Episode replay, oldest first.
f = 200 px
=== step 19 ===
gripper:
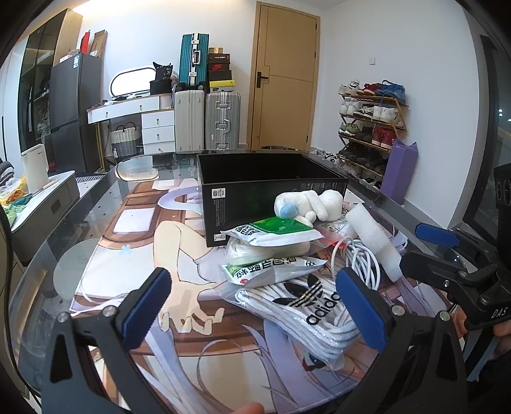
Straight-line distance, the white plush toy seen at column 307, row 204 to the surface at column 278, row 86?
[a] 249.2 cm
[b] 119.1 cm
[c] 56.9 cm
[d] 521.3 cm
a

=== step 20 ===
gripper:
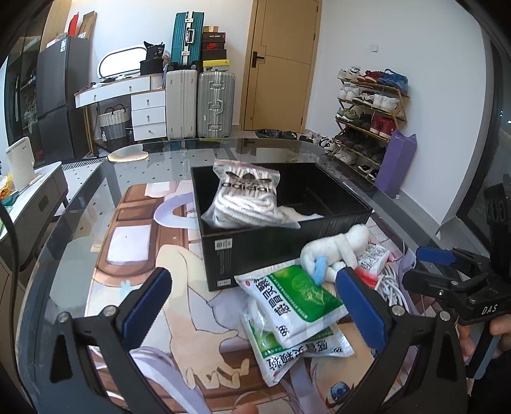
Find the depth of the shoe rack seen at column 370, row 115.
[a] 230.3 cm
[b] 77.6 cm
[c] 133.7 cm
c

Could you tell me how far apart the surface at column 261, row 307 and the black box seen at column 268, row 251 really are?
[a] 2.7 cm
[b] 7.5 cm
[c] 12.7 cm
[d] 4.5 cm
d

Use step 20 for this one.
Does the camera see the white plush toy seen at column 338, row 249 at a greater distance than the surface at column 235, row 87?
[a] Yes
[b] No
b

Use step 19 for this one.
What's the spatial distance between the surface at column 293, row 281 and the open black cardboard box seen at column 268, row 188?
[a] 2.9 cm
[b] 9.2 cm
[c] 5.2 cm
b

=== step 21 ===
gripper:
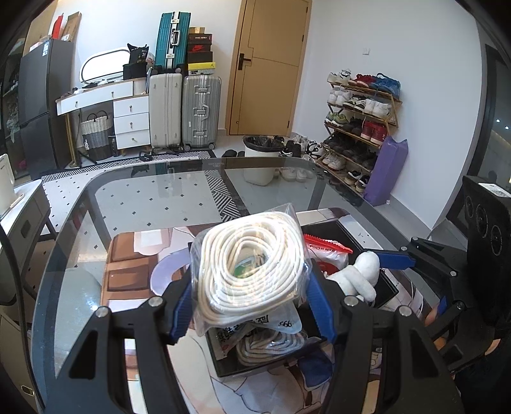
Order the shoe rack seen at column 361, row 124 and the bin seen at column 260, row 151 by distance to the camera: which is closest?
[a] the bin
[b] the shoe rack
a

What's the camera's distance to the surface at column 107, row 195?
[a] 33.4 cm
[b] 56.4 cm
a

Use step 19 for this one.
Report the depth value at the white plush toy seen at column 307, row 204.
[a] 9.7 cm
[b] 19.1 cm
b

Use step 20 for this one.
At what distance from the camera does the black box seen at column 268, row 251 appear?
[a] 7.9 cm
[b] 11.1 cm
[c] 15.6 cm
c

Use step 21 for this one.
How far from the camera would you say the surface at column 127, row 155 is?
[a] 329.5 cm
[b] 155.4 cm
b

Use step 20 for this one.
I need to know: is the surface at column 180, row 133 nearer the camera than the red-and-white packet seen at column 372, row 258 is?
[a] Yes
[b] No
b

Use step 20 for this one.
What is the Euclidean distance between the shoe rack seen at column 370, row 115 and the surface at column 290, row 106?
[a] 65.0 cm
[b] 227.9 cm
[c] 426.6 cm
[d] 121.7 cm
d

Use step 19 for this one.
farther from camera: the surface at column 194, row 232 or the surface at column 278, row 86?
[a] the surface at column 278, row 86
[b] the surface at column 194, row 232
a

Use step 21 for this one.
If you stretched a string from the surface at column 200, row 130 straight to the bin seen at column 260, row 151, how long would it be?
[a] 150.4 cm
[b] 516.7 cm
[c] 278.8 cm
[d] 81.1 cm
d

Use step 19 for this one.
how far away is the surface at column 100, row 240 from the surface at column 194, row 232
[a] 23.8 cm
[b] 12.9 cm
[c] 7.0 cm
b

